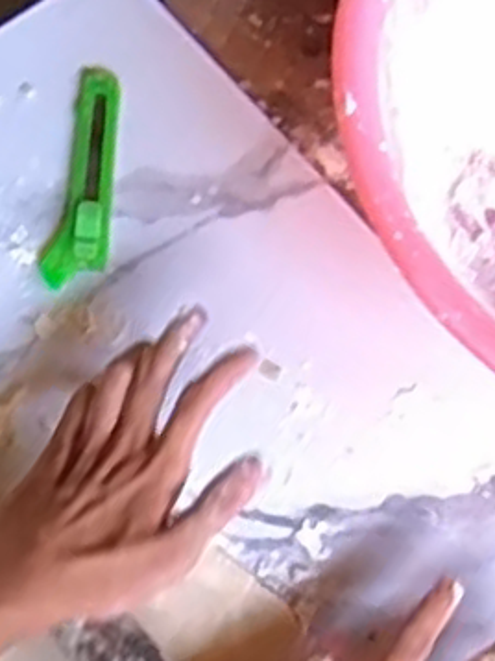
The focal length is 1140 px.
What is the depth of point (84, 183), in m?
0.668
